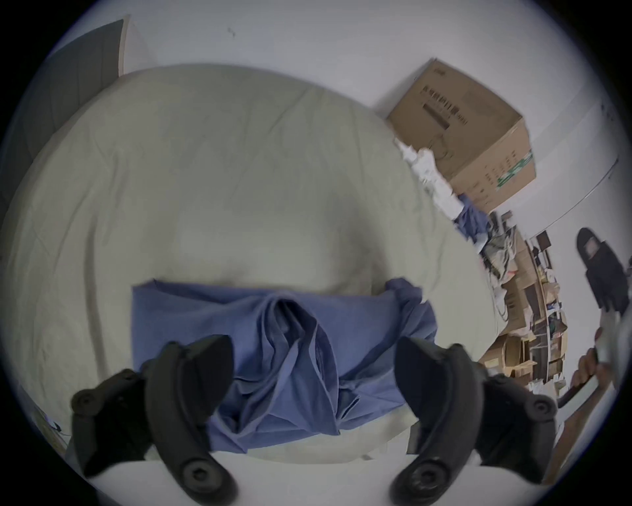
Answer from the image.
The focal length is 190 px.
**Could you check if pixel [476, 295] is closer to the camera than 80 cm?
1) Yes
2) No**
1)

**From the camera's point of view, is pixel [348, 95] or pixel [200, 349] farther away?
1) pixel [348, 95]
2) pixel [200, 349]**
1)

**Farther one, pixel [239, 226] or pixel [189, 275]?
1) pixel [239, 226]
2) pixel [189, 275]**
1)

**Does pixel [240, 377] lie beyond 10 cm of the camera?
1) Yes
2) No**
1)

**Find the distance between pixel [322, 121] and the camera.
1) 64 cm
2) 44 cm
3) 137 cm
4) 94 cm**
2)

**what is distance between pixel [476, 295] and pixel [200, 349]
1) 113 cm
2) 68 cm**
2)

